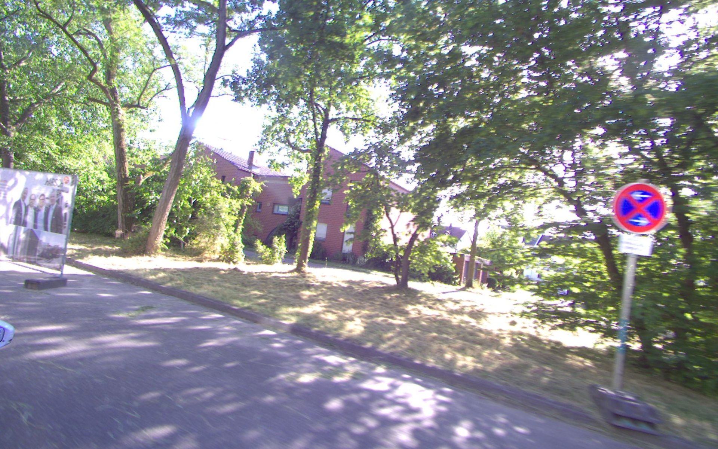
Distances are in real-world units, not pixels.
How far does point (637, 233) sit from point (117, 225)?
68.3 ft

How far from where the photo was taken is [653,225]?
436cm

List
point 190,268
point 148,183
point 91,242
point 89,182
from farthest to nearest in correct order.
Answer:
1. point 89,182
2. point 148,183
3. point 91,242
4. point 190,268

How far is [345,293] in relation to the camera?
10744mm

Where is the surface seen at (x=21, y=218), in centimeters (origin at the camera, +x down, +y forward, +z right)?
(-30, 717, -658)

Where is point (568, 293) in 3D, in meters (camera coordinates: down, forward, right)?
(1.20, 7.85, 4.42)

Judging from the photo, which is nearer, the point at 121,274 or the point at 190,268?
the point at 121,274

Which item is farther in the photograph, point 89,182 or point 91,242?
point 89,182

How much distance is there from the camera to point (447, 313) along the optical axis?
9.89 m

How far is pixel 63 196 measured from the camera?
691cm

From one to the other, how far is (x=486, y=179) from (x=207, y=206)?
34.0ft

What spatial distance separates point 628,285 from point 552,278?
4.39 ft

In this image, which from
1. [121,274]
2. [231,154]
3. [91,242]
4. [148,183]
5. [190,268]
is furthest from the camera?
[231,154]

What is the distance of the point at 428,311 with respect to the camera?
32.3ft

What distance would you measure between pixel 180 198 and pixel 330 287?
22.7 ft

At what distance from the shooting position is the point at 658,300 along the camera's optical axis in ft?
18.5

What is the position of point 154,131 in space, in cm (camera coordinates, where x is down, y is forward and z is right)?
(-573, 2141, -1195)

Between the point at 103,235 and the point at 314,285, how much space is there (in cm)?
1227

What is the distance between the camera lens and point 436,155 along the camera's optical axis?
25.2 ft

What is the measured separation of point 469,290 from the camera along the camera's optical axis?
1800 centimetres

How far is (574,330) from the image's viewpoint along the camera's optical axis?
6705 mm

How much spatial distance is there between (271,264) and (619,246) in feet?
39.5

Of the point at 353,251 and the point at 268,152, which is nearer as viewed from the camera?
the point at 268,152
